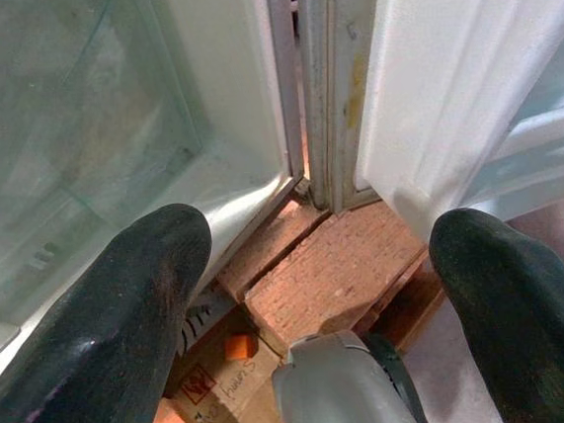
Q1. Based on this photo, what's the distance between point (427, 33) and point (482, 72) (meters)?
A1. 0.034 m

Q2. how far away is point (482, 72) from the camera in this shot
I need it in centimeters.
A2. 16.3 cm

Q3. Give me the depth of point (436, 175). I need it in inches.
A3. 9.4 in

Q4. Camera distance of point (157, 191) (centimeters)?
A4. 37.4 cm

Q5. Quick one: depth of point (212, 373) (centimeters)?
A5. 54.3 cm

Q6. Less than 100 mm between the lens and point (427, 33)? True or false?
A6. False

